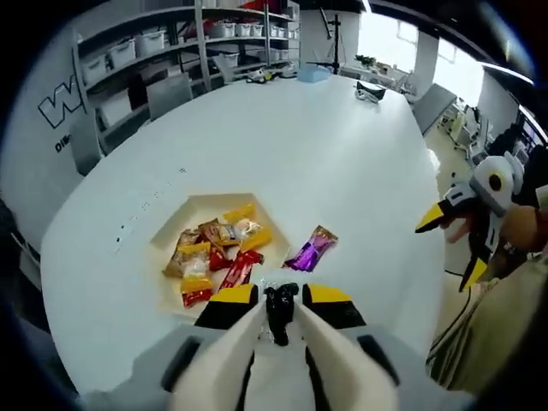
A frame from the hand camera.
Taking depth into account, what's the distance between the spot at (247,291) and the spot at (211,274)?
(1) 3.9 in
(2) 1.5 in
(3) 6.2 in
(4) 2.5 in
(3) 6.2 in
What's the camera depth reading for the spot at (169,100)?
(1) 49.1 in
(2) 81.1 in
(1) 49.1 in
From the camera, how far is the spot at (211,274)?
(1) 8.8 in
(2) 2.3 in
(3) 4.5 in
(1) 8.8 in
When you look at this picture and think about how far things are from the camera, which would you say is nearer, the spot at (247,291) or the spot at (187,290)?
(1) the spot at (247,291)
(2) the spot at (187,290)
(1) the spot at (247,291)
